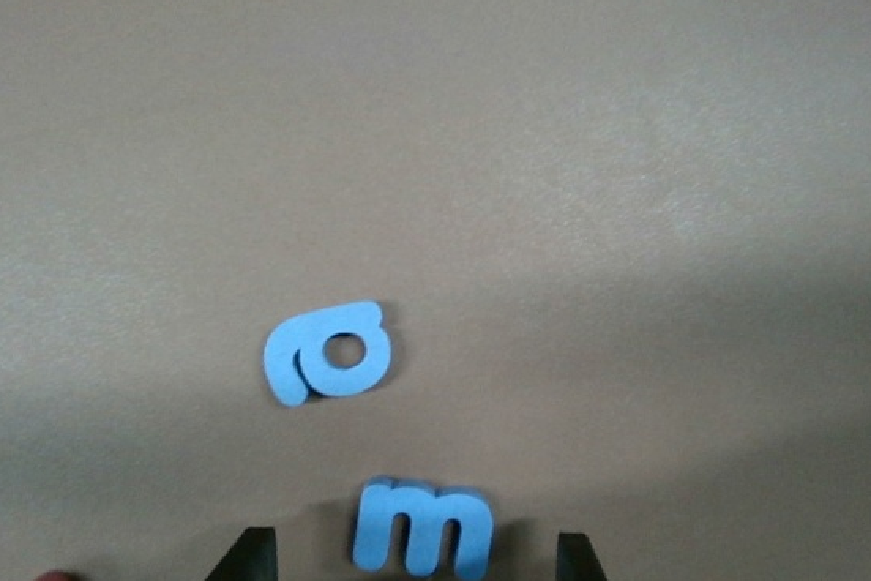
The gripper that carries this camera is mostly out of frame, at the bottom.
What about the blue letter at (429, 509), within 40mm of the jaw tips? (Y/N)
Y
